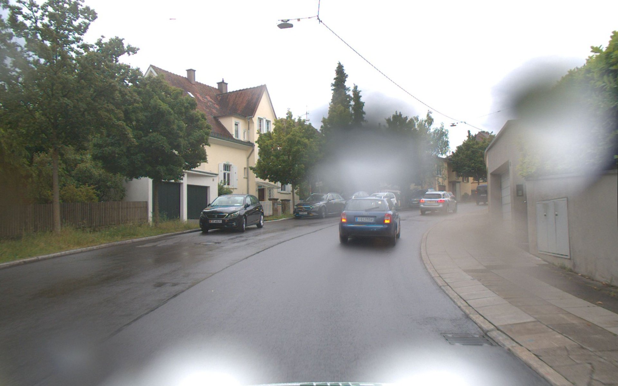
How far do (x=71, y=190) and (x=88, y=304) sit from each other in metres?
15.6

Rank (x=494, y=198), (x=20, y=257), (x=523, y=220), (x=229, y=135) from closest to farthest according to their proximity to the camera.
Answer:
1. (x=20, y=257)
2. (x=523, y=220)
3. (x=494, y=198)
4. (x=229, y=135)

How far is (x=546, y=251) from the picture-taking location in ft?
36.5

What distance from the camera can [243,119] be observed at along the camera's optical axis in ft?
132

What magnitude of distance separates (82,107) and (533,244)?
1205cm

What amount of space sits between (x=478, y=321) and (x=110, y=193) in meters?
22.0

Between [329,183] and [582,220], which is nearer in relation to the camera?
[582,220]

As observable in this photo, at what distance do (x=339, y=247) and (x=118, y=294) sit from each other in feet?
26.2

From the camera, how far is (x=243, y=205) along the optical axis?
2144 centimetres

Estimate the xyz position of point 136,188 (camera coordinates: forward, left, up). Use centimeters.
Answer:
(2647, 905, 4)

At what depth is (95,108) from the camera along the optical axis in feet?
47.8

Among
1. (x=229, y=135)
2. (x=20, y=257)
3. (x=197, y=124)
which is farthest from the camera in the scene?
(x=229, y=135)

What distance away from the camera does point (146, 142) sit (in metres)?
18.7

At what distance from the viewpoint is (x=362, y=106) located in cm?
5317

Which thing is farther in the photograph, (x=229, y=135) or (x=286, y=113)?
(x=229, y=135)

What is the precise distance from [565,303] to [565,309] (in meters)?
0.30

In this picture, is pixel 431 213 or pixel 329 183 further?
pixel 329 183

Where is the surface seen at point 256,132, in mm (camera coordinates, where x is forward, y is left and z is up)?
(40407, 4507, 4238)

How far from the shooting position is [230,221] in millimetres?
20384

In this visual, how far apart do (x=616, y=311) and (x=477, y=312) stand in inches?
64.3

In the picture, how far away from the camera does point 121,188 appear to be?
25600 millimetres

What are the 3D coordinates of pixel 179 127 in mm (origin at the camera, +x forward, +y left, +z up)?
(19506, 5058, 2237)

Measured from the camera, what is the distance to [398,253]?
13696 millimetres
